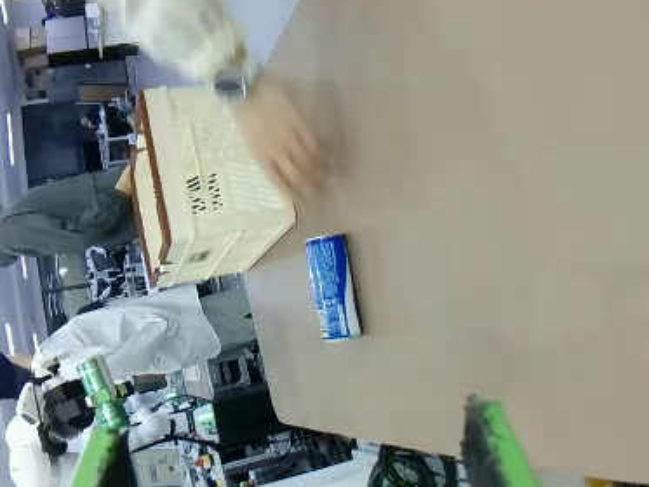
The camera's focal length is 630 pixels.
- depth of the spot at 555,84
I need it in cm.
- The spot at 555,84 sits about 41.3 centimetres away.
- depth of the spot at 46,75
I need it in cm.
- The spot at 46,75 sits about 520.9 centimetres away.
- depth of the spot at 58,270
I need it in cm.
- The spot at 58,270 sits about 559.1 centimetres away.
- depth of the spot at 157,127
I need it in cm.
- The spot at 157,127 sits about 90.4 centimetres away.
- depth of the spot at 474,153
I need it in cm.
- The spot at 474,153 sits about 51.9 centimetres away.
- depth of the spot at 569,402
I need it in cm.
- The spot at 569,402 sits about 44.6 centimetres away.
